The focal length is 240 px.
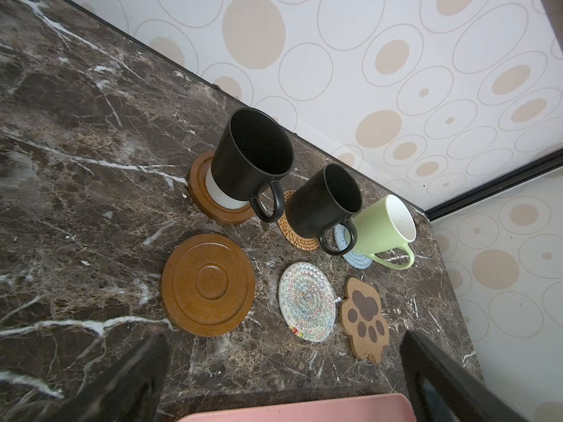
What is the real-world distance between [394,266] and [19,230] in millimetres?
480

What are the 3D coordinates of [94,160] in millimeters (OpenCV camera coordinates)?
(-208, -53, 266)

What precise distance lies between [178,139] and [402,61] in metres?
0.419

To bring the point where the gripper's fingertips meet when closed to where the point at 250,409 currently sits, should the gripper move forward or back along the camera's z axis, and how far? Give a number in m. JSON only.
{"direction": "forward", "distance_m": 0.146}

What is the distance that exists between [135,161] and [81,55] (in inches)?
6.06

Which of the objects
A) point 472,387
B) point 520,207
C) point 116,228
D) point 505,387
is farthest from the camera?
point 520,207

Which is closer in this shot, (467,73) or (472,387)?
(472,387)

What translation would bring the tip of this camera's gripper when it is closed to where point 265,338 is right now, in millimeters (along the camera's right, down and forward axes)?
(-21, 97, 199)

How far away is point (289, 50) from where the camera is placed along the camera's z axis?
420 millimetres

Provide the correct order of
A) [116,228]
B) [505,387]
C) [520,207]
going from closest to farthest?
[116,228] < [505,387] < [520,207]

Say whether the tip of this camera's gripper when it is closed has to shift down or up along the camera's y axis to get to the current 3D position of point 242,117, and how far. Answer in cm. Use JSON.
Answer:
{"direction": "up", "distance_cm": 15.5}

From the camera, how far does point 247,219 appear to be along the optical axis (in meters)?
0.343

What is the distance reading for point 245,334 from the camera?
0.281 m

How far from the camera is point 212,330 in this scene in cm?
25.2

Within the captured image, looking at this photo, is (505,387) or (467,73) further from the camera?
(505,387)

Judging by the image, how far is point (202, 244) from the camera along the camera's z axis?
28.6cm

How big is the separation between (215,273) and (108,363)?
0.118 meters

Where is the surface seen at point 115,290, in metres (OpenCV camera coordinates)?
(-0.159, 0.072, 0.230)

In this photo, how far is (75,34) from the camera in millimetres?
316

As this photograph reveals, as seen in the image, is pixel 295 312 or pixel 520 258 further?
pixel 520 258

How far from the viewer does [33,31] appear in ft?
0.940

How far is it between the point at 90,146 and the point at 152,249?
5.13 inches

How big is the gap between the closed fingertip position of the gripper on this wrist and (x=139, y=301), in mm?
204

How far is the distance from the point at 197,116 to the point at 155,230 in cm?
19.2

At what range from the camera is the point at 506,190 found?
0.681 m

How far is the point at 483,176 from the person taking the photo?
0.686m

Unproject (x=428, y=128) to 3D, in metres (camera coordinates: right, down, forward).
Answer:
(0.350, -0.184, 0.555)
